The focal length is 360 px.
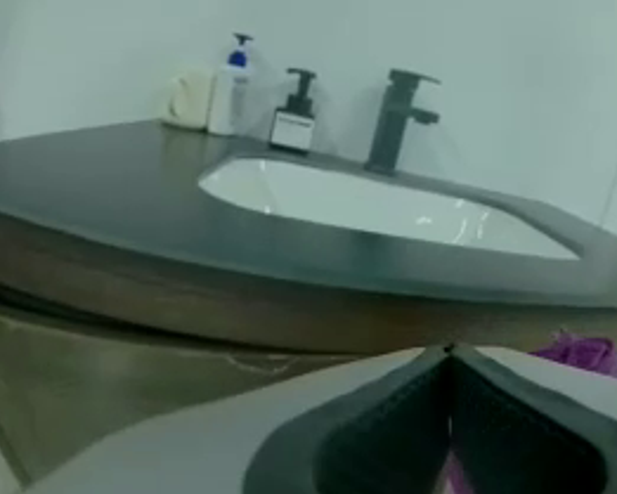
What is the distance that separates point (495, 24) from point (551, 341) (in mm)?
625

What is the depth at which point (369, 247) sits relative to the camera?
275 mm

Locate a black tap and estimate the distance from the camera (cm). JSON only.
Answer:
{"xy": [403, 119], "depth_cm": 56.6}

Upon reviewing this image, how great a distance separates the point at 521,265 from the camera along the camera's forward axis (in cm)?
28.0

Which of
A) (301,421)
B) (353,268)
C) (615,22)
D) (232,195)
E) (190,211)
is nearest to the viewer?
(301,421)

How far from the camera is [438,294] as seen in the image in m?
0.233

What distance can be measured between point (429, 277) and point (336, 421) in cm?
17.7

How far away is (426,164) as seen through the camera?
0.671 metres

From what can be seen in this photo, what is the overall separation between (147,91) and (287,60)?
0.269 metres

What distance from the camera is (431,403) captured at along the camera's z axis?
0.099 meters

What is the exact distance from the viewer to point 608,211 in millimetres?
693

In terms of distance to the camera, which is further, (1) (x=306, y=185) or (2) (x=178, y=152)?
(1) (x=306, y=185)

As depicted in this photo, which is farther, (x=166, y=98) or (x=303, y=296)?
(x=166, y=98)

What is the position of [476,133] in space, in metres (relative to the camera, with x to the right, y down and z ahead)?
(0.332, -0.226, 0.640)

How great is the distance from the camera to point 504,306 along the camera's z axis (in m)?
0.243

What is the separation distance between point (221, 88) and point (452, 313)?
0.531 m

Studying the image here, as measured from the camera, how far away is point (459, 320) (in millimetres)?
248

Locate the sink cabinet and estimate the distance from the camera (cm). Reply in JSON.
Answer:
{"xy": [166, 332], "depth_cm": 25.7}

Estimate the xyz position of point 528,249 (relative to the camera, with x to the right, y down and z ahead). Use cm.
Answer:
(29.4, 1.4, 42.8)
